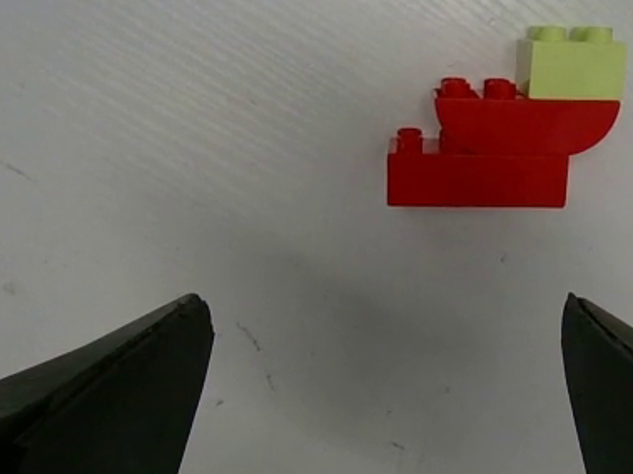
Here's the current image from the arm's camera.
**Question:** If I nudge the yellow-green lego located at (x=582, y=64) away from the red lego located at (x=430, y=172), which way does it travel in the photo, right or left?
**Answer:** right

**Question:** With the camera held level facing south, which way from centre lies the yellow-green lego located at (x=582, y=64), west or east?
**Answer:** west

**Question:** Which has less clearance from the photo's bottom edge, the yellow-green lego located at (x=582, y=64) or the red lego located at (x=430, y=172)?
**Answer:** the red lego

